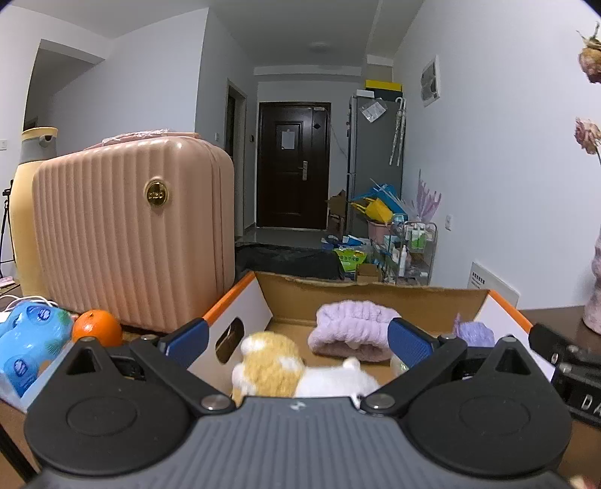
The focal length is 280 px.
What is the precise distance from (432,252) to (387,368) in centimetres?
168.4

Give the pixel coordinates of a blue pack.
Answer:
[26,338]

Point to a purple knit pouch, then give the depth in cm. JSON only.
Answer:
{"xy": [476, 333], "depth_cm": 23.3}

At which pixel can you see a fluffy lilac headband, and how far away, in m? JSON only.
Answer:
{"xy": [352, 331], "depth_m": 0.267}

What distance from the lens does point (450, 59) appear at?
1.268m

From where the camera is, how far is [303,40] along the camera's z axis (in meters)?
2.818

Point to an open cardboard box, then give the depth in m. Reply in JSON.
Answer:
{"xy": [376, 291], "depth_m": 0.334}

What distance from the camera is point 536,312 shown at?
1.205 ft

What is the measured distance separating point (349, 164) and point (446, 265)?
4.979 feet

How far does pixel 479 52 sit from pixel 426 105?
2.961 feet

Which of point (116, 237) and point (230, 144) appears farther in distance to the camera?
point (230, 144)

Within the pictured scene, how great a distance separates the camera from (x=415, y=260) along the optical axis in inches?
71.65

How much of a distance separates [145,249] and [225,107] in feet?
10.401

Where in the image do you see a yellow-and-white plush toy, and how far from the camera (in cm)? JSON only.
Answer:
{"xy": [277, 367], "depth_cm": 19.7}

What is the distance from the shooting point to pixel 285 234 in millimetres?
4282

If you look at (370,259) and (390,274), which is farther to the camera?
(370,259)

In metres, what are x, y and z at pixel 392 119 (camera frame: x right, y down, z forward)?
(0.931, -1.311, 2.469)

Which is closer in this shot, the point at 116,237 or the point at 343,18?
the point at 116,237

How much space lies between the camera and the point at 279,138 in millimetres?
4242

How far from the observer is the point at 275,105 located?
4083mm

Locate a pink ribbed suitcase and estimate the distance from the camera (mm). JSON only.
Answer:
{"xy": [136, 233], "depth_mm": 263}

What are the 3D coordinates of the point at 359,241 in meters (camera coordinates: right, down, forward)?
(0.578, -0.094, 2.645)

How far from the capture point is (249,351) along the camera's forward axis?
225 millimetres
